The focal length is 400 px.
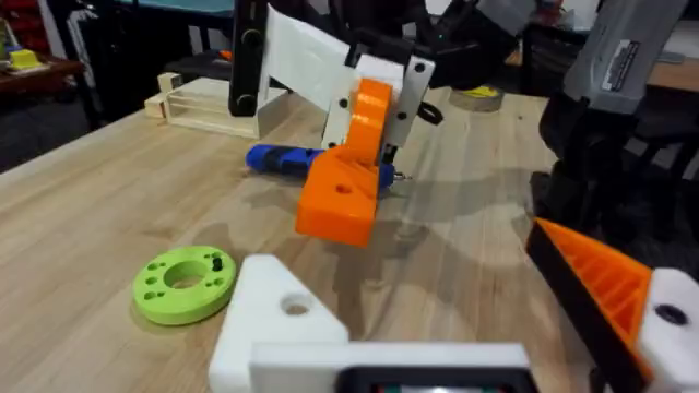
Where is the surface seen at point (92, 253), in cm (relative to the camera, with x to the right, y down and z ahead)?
(-26.5, 5.5, 41.5)

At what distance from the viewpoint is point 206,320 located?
1.137 ft

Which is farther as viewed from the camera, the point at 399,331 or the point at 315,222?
the point at 399,331

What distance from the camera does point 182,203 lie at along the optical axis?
49.7 cm

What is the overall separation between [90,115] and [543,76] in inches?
85.92

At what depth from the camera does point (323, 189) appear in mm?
203

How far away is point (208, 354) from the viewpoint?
319 millimetres

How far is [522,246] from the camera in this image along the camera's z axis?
1.462 ft

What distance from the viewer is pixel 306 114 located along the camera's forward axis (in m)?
0.759

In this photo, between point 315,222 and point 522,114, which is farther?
point 522,114

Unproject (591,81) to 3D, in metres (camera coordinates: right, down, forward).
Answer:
(0.229, -0.112, 0.371)

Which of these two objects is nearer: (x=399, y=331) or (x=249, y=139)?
(x=399, y=331)

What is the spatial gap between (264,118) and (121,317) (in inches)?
15.73

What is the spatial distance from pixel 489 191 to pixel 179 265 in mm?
397

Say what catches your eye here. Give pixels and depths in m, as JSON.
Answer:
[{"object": "blue screwdriver", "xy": [282, 161], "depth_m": 0.538}, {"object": "bare holder", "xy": [277, 317], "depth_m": 0.117}]

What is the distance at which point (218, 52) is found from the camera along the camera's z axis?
871 mm

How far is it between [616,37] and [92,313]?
0.523m

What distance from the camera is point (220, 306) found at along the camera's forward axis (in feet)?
1.151
